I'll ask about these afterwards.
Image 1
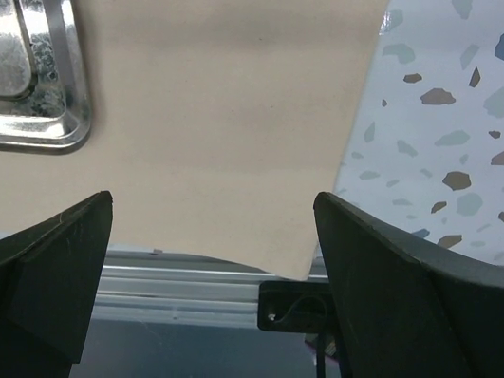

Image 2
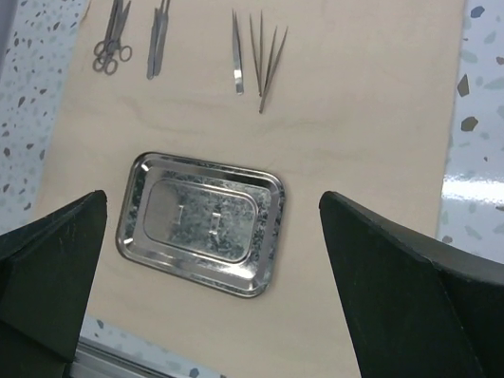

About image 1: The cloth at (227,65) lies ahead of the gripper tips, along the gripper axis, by 10.5 cm.
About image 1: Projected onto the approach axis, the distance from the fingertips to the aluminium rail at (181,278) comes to 5.5 cm.
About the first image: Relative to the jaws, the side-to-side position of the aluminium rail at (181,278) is 3.2 cm left.
